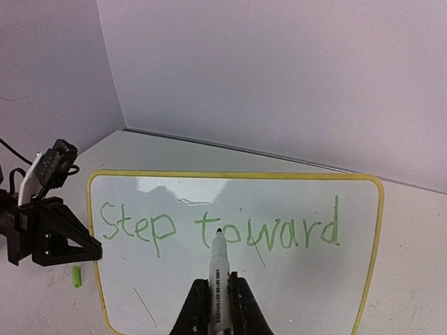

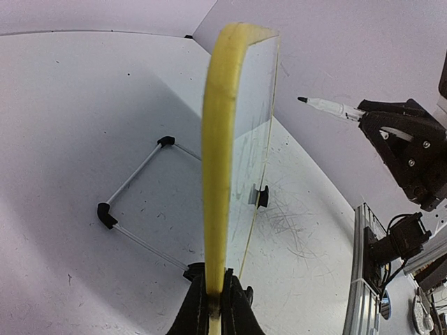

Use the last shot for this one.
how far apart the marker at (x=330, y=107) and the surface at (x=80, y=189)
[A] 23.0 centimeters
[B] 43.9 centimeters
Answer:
A
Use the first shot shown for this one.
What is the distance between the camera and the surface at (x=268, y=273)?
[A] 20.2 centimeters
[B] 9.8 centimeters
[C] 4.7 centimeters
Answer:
A
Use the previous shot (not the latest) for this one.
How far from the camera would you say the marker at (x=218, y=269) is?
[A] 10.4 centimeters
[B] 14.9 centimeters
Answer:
A
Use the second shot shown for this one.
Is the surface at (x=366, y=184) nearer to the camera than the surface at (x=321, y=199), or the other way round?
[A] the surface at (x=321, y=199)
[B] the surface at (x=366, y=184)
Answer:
A
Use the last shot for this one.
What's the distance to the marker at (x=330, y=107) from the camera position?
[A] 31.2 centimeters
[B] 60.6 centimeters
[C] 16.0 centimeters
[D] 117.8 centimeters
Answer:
C
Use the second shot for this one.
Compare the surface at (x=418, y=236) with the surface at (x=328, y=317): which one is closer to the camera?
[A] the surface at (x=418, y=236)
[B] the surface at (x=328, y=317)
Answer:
B
